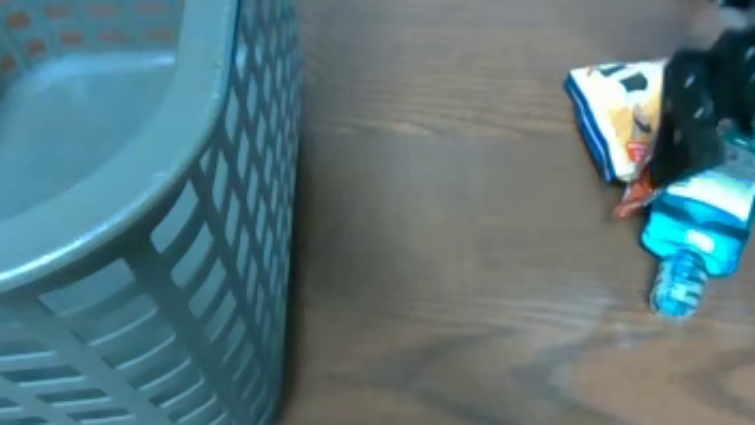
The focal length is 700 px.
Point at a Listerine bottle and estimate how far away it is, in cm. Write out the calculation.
Location: (696, 235)
Endpoints: (654, 202), (749, 234)
Size in pixels = √((749 − 654)² + (234 − 202)²) = 100 px
Actual size ≈ 6.9 cm
Depth = focal length × actual size / size in pixels = 700 × 6.9 / 100 = 48.3 cm
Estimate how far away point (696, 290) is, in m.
0.462
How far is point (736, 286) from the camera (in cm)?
49.4
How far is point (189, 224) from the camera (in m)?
0.235
